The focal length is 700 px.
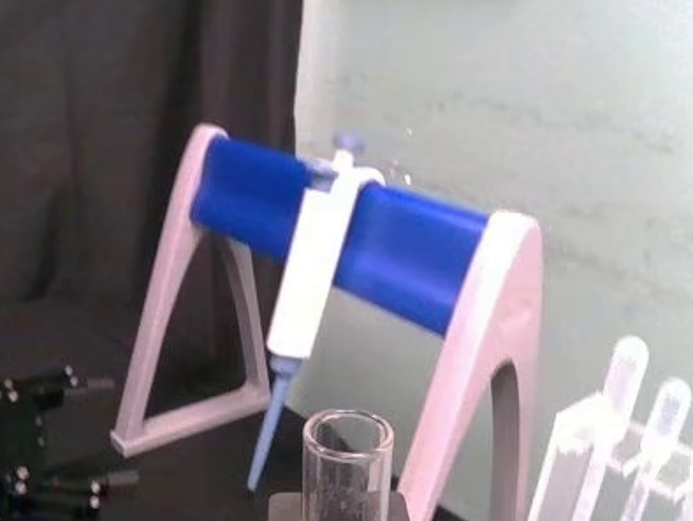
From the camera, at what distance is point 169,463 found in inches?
22.99

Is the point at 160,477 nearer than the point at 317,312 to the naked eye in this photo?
No

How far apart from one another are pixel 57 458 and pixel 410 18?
24.74 inches

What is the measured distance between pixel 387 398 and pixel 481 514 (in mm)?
204

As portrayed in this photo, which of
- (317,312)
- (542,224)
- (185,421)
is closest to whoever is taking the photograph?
(317,312)

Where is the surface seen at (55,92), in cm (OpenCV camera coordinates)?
(-33.6, -19.4, 78.2)

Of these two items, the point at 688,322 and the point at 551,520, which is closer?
the point at 551,520

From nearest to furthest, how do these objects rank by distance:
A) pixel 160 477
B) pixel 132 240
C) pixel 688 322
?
pixel 160 477 < pixel 688 322 < pixel 132 240

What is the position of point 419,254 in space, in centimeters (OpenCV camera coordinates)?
(4.1, -0.3, 40.1)

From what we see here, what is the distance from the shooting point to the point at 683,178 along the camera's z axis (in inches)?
27.00

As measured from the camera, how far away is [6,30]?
727 mm

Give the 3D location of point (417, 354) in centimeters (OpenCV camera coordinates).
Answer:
(9.7, 13.1, 96.2)

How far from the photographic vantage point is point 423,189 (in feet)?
2.934

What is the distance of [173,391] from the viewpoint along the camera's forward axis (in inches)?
27.19

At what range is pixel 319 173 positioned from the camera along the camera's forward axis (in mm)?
411

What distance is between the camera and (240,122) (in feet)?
3.045

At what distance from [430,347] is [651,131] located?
390mm

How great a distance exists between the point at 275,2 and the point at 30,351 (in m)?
0.521

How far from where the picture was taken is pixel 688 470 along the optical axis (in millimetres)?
331

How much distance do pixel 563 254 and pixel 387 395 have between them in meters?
0.357

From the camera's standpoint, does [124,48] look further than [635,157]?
Yes

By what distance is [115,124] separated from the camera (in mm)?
836

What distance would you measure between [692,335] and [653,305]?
0.045m
